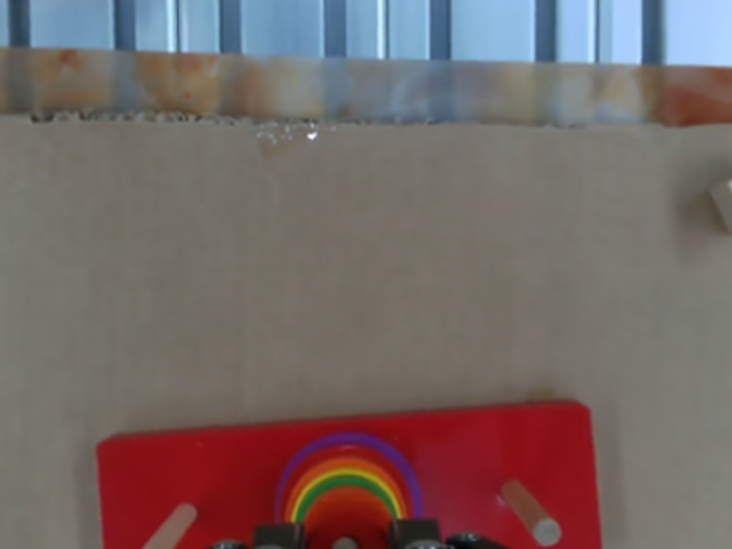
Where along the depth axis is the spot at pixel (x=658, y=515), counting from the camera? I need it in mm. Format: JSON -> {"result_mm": 342}
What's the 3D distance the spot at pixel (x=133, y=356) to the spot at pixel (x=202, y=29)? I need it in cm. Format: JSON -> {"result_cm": 12.8}
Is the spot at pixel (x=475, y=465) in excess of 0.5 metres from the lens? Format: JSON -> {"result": false}
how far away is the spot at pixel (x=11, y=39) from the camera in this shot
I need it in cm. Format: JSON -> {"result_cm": 35.0}
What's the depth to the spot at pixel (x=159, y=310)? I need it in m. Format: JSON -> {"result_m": 0.342}
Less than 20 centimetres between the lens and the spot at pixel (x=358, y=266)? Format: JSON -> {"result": false}
